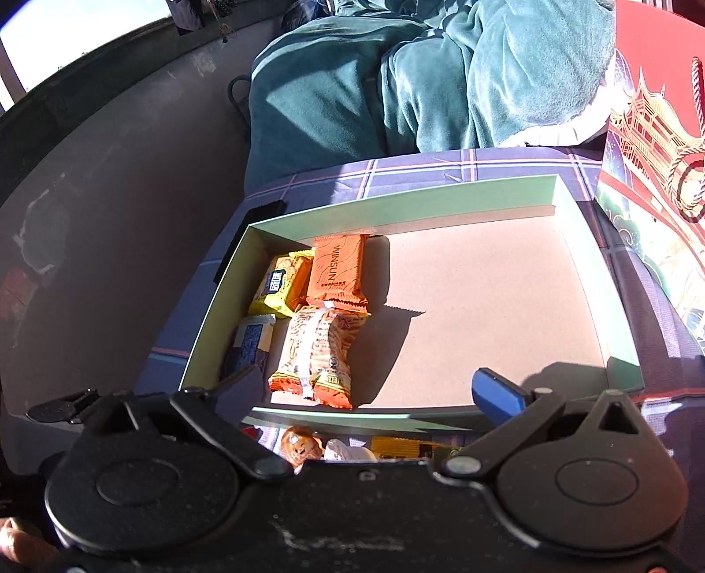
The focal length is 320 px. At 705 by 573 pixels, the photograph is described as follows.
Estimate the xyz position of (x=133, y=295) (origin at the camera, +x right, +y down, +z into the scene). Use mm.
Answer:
(-718, 19, 830)

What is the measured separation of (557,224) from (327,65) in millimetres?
520

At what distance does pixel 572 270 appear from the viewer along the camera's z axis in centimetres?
28.1

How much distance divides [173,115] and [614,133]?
1.25 m

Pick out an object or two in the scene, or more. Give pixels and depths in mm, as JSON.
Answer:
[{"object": "orange-and-white pack", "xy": [317, 352], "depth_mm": 267}]

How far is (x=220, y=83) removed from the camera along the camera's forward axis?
108.4cm

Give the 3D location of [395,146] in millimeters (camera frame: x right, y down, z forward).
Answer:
(59, -284, 611)

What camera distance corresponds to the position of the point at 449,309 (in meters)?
0.30

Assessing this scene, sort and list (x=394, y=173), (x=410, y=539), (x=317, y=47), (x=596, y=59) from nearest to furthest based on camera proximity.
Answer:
(x=410, y=539) → (x=596, y=59) → (x=394, y=173) → (x=317, y=47)

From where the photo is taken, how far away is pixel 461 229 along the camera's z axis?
36.0 cm

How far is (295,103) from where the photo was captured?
544mm

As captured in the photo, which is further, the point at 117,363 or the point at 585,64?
the point at 117,363

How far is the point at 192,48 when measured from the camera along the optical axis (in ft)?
2.77

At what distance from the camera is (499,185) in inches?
12.42

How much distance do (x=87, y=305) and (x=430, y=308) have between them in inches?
36.03

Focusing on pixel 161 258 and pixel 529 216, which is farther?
pixel 161 258

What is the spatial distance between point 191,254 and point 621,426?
1236mm

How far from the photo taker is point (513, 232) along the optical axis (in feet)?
1.09
